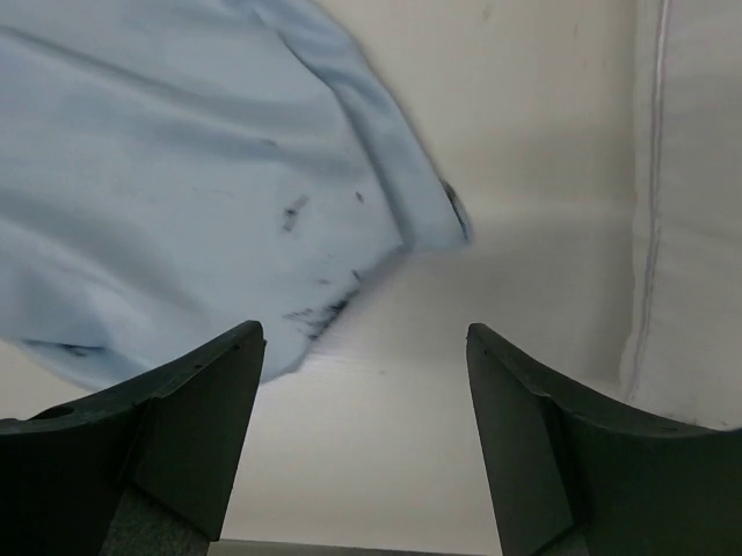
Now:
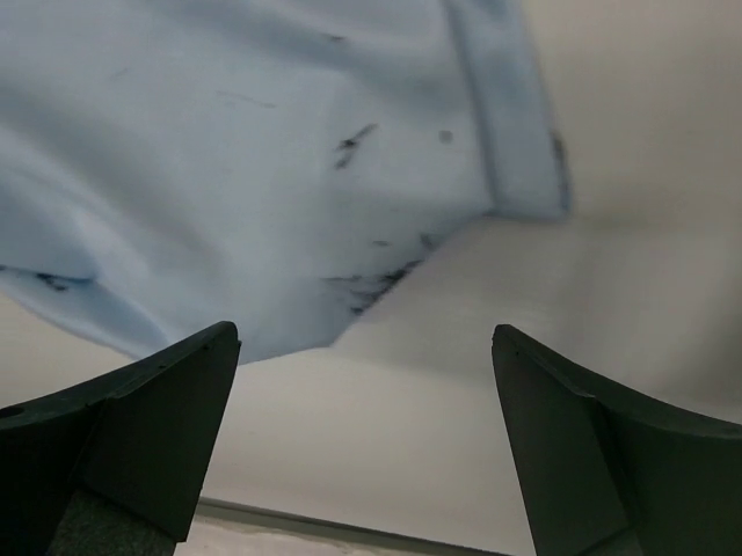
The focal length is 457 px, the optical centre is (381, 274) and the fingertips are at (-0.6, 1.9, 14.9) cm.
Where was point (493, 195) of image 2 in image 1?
[402, 235]
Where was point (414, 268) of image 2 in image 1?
[352, 298]
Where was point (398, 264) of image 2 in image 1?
[339, 296]
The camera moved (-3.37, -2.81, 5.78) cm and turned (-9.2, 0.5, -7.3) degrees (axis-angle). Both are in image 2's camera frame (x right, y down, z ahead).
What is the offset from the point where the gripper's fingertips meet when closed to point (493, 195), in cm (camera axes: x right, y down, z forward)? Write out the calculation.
Match in image 1: (402, 235)
Lens distortion: small
Corrected for the turn = (402, 235) rotated by (9.2, -0.5, 7.3) degrees = (408, 162)
Disparity in x = 408 − 493 = -85 px
Pixels from centre = 408 − 381 = 27 px
Depth = (focal length × move right − pixels from centre × move ahead) / disparity = (457 × (-3.37) − 27 × 5.78) / (-85) = (-1540.09 − 156.06) / (-85) = -1696.15 / (-85) = 20.0 cm
Right of the camera = (x − centre x) × depth / focal length = (493 − 381) × 20.0 / 457 = 4.9 cm
Down from the camera = (y − centre y) × depth / focal length = (195 − 274) × 20.0 / 457 = -3.5 cm
Offset = (right, down, depth) − fingertips = (4.9, -3.5, 20.0) − (-0.6, 1.9, 14.9) = (5.5, -5.4, 5.1) cm
Between the fingers? no
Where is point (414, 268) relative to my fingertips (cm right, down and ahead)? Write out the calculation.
Match in image 1: (352, 298)
Lens distortion: small
Corrected for the turn = (352, 298) rotated by (9.2, -0.5, 7.3) degrees = (350, 220)
Disparity in x = 350 − 414 = -64 px
Pixels from centre = 350 − 381 = -31 px
Depth = (focal length × move right − pixels from centre × move ahead) / disparity = (457 × (-3.37) − (-31) × 5.78) / (-64) = (-1540.09 − (-179.18)) / (-64) = -1360.91 / (-64) = 21.3 cm
Right of the camera = (x − centre x) × depth / focal length = (414 − 381) × 21.3 / 457 = 1.5 cm
Down from the camera = (y − centre y) × depth / focal length = (268 − 274) × 21.3 / 457 = -0.3 cm
Offset = (right, down, depth) − fingertips = (1.5, -0.3, 21.3) − (-0.6, 1.9, 14.9) = (2.1, -2.2, 6.4) cm
Between the fingers? no
